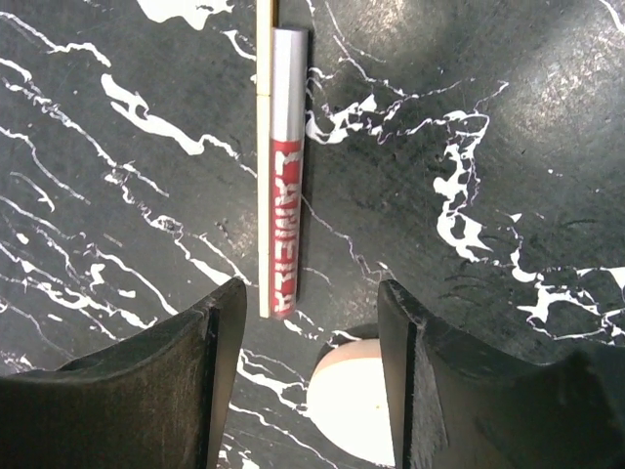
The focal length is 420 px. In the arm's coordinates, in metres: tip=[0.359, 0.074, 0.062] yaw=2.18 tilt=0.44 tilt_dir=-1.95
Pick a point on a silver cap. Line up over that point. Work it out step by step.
Silver cap: at (288, 88)
Where the gripper would land: (341, 224)
Gap right in the image: about -0.018 m
Gap up in the image: about 0.060 m
Image right, in the arm's axes = (cos(yaw), sin(yaw)) = (cos(2.18), sin(2.18)) = (-0.572, 0.820)
Image up, in the arm's axes = (-sin(yaw), cos(yaw)) = (-0.820, -0.572)
Move = gap right * image right + gap up * image up = -0.018 * (-0.572, 0.820) + 0.060 * (-0.820, -0.572) = (-0.039, -0.049) m
New position = tip + move = (0.359, 0.074) + (-0.039, -0.049) = (0.320, 0.025) m
Length of the move = sqrt((-0.039)^2 + (-0.049)^2) = 0.063 m
Lined up before the move (within 0.02 m)? 0.063 >= 0.02, so no
